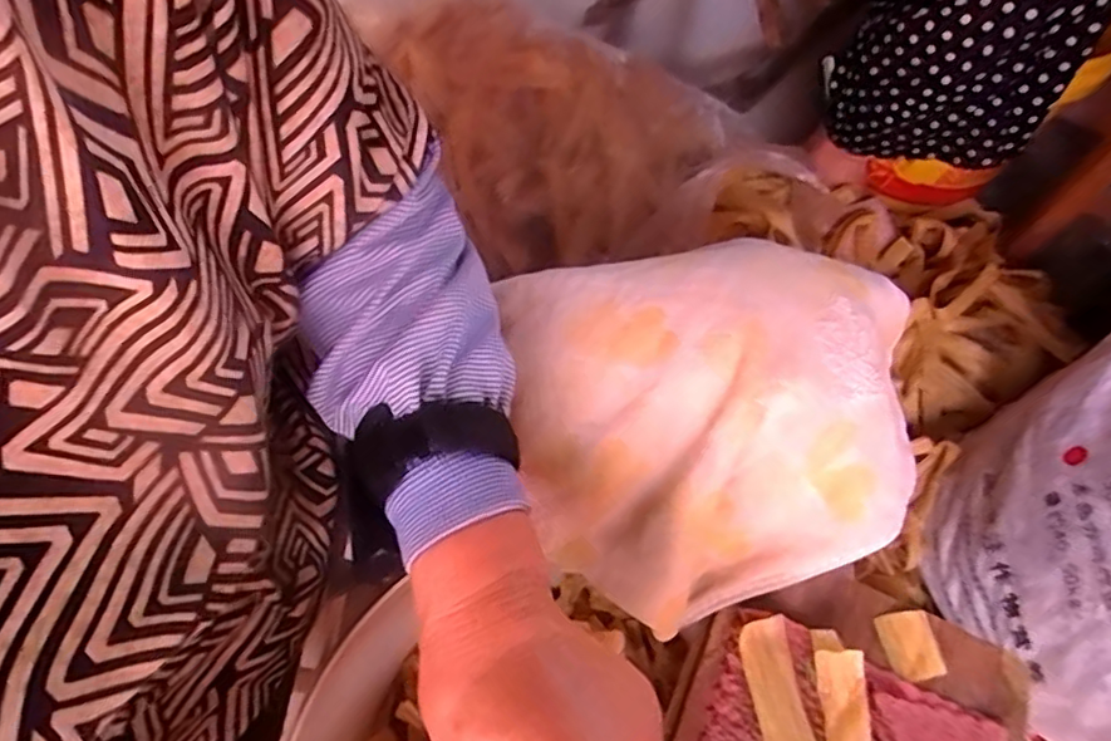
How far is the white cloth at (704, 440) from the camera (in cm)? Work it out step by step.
Edges: (514, 432), (908, 432)
Physical size ≈ 20.1 cm
Apparent size = 908 - 514 = 394 px
Focal length ≈ 710 px
Distance = focal length · physical size / apparent size = 710 · 20.1 / 394 = 36.2 cm
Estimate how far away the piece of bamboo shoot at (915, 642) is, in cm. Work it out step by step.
Edges: (898, 612), (923, 682)
Physical size ≈ 3.9 cm
Apparent size = √((923 - 898)² + (682 - 612)²) = 74 px
Distance = focal length · physical size / apparent size = 710 · 3.9 / 74 = 37.4 cm
